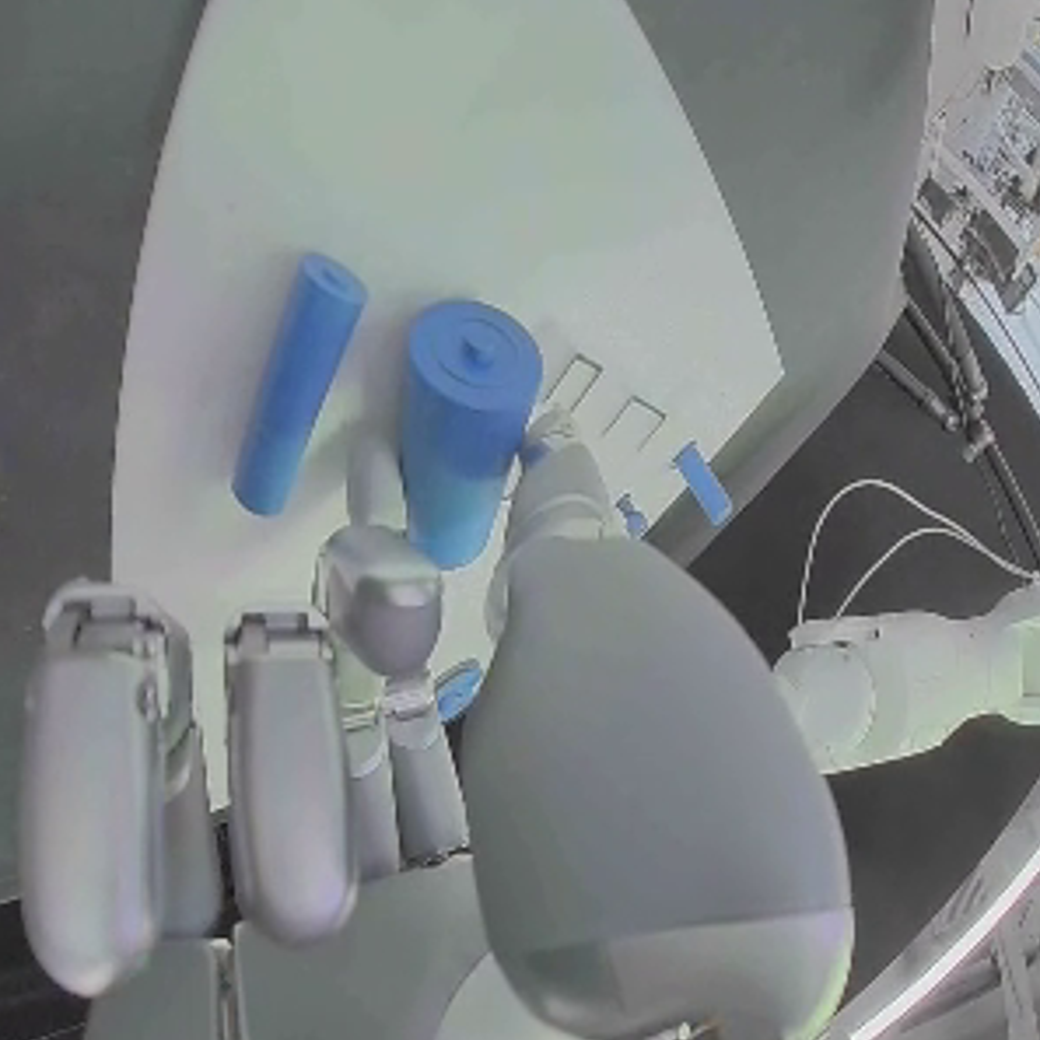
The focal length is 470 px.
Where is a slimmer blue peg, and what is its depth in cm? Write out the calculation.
Location: (295, 379)
Opposite edges: (244, 506), (338, 268)
Size in the image = sqrt((338 - 244)^2 + (506 - 268)^2) = 256 px
Actual size: about 5.0 cm
Distance = focal length * actual size / size in the image = 470 * 5.0 / 256 = 9.2 cm
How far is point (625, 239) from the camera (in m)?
0.129
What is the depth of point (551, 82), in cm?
8.2
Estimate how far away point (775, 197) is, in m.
0.152
